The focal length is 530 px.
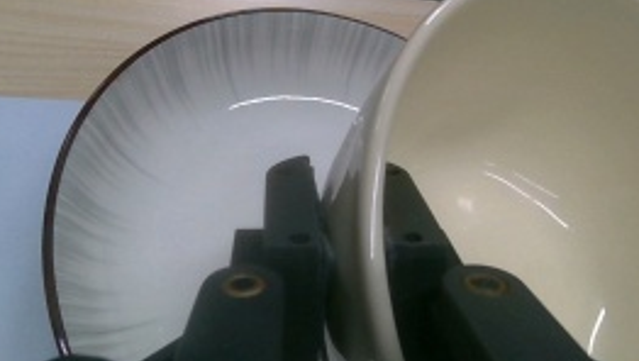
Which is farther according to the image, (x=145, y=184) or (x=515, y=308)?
(x=145, y=184)

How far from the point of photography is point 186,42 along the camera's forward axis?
177mm

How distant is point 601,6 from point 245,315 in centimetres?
9.0

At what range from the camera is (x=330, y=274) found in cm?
8.2

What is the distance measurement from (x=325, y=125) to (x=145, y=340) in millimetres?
104

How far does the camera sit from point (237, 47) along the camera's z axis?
0.19 metres

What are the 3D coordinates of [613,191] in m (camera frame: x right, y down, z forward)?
(0.071, 0.003, 0.134)

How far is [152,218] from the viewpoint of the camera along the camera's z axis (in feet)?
0.54

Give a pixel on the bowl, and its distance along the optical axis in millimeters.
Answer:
[549,196], 143 millimeters

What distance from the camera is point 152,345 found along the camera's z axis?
0.14 metres

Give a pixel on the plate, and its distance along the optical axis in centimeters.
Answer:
(169,154), 17.4 centimeters

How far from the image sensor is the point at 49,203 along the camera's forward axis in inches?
5.16

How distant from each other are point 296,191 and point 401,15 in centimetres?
24.2

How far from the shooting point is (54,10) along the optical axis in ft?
0.73

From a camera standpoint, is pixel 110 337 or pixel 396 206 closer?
pixel 396 206

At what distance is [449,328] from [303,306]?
0.02m

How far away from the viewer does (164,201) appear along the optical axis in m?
0.17

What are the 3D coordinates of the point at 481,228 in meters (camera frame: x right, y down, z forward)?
(0.044, 0.013, 0.147)

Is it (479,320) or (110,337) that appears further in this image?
(110,337)
